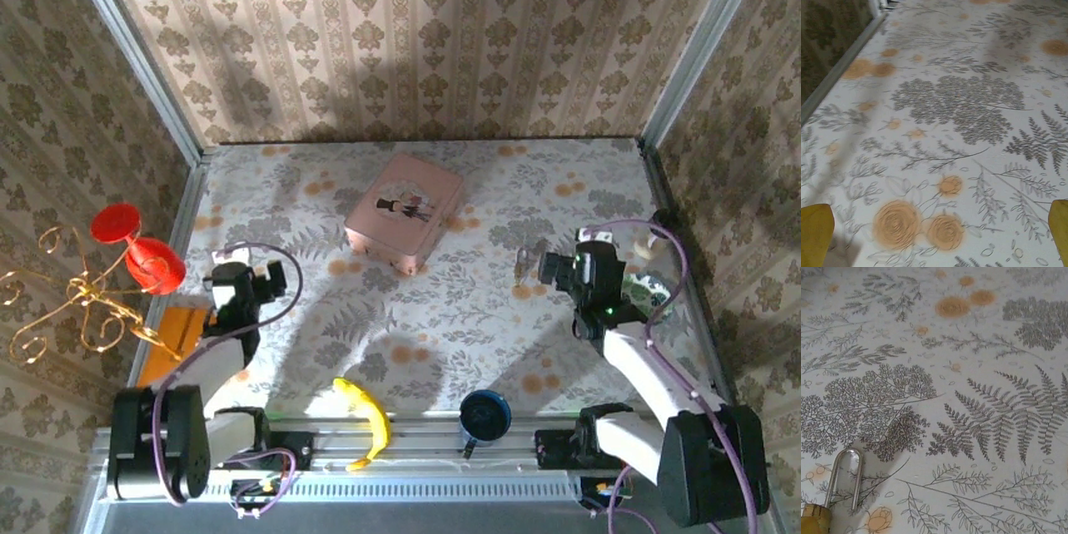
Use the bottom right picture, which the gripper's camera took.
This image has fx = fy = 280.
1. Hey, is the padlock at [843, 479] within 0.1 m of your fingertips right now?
nope
